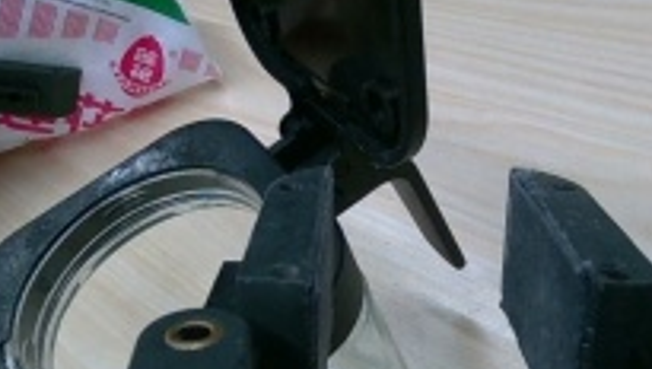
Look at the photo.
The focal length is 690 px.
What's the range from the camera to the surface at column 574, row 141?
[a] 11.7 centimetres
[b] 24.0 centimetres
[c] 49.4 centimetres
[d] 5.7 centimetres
[b]
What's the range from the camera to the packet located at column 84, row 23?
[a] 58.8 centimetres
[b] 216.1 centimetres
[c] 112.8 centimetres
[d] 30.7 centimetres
[d]
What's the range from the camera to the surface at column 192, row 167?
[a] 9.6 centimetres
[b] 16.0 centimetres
[b]
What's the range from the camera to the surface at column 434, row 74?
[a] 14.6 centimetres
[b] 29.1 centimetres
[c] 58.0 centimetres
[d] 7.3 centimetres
[b]
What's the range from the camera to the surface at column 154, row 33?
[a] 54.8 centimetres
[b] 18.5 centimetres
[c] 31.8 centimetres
[c]
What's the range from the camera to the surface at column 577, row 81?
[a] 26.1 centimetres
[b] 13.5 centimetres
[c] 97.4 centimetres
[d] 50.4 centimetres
[a]
